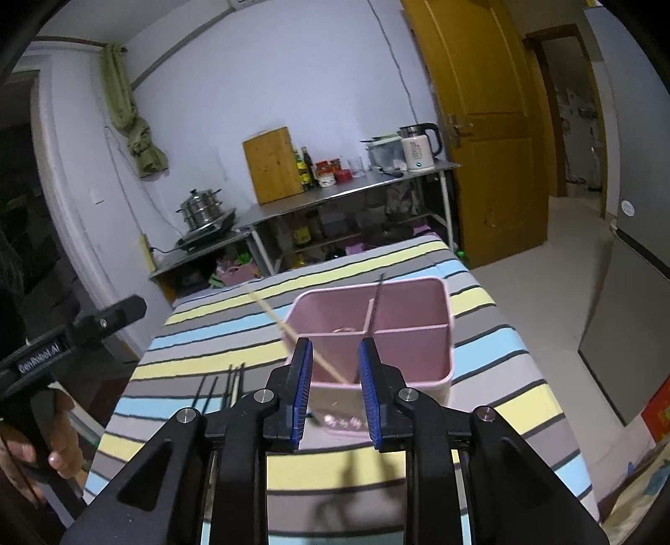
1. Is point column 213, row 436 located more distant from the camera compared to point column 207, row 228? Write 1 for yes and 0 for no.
0
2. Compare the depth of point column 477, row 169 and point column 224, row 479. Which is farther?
Point column 477, row 169.
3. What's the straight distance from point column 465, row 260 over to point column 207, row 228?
About 1461 mm.
